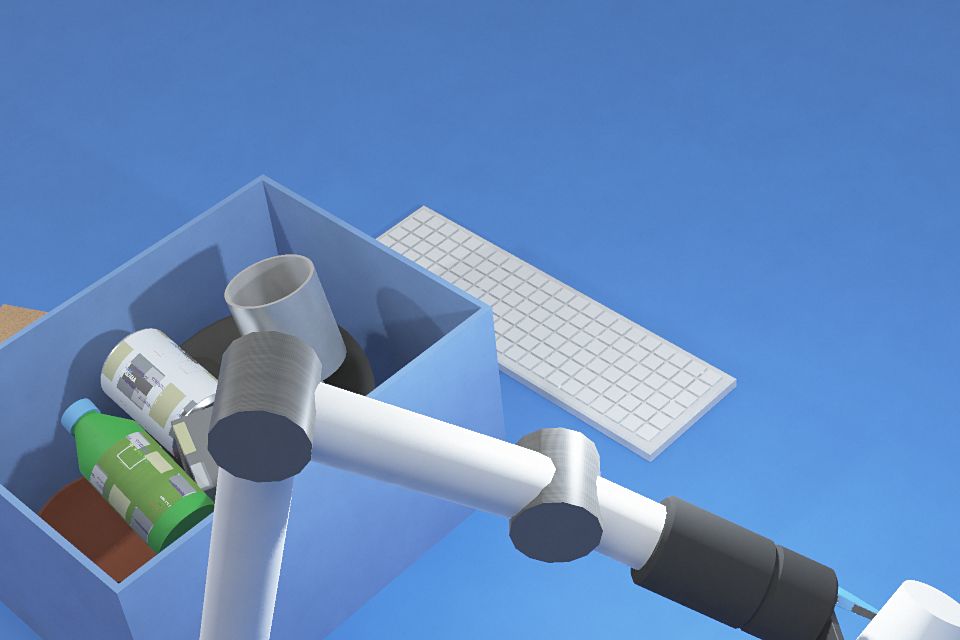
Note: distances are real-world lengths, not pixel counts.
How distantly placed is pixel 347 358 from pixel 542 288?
30.5 cm

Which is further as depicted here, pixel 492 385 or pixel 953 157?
pixel 953 157

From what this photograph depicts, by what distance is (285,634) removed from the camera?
56.12 inches

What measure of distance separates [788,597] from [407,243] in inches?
32.42

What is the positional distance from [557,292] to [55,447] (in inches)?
20.92

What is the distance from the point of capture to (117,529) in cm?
157.1

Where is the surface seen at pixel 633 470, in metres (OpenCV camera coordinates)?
(0.143, 0.141, 1.586)

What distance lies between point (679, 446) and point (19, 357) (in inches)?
23.95

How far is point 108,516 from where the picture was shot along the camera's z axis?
5.153 ft

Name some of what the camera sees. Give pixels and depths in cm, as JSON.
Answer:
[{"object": "mug", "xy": [290, 311], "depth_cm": 144.3}, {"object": "can", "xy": [156, 383], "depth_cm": 146.7}]

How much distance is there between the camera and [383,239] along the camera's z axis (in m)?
1.840

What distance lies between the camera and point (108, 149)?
2.036 m

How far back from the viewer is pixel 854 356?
5.489 ft

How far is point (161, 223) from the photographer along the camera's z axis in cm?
192.1

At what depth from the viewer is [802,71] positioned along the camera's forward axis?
2.037 m

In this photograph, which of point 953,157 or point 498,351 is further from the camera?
point 953,157

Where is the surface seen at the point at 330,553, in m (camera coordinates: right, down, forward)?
(-0.125, 0.196, 1.422)

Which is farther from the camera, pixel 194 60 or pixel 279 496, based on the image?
pixel 194 60
